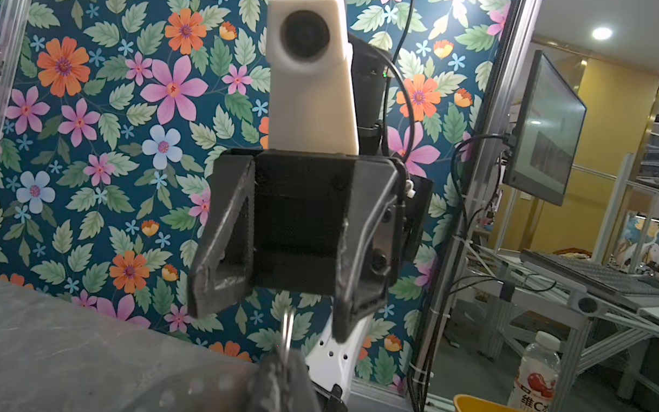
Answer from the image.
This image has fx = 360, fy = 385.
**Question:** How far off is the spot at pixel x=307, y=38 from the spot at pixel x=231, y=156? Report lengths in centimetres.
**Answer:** About 7.0cm apart.

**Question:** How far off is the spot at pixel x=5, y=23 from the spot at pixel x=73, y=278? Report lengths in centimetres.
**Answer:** About 53.0cm apart.

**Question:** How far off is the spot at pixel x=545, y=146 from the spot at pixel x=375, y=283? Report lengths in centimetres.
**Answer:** About 63.5cm apart.

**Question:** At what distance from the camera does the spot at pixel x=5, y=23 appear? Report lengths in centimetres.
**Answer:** That's 65.0cm.

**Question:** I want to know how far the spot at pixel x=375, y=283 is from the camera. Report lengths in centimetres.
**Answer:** Its depth is about 19.3cm.

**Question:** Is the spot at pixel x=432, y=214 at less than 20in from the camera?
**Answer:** no

